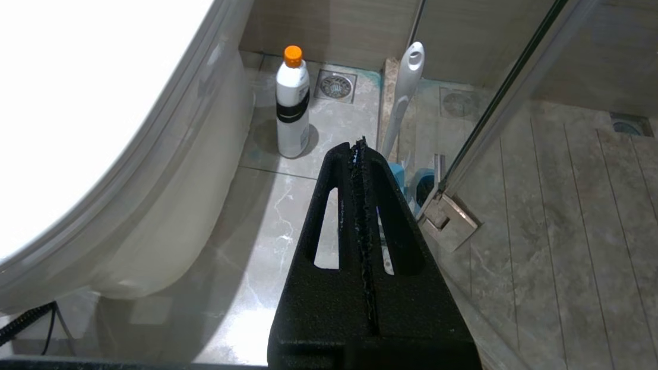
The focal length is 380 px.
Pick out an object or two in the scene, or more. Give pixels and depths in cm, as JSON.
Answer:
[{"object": "cleaner bottle", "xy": [292, 104], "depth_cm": 69.6}]

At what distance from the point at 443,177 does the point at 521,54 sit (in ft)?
0.567

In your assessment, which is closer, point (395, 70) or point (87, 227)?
point (87, 227)

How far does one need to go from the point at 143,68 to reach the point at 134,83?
2.2 centimetres

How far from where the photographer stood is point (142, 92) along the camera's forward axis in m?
0.363

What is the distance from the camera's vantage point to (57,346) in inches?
24.67

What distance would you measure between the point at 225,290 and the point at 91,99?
43.8 centimetres

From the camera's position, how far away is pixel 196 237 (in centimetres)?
70.5

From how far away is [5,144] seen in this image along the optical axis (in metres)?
0.326

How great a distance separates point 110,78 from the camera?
0.369 meters

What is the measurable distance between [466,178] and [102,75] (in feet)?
1.268

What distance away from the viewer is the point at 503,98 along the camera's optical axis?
1.054ft

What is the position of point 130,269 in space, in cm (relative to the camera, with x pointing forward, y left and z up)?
(58.1, 30.8, -13.1)

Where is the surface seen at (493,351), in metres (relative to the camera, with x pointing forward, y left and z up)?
(0.657, -0.277, -0.280)

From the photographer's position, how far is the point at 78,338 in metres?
0.635

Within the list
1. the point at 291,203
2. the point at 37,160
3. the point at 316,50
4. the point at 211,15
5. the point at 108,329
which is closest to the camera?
the point at 37,160

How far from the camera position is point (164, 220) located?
55.9 cm

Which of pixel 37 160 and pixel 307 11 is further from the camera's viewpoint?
pixel 307 11
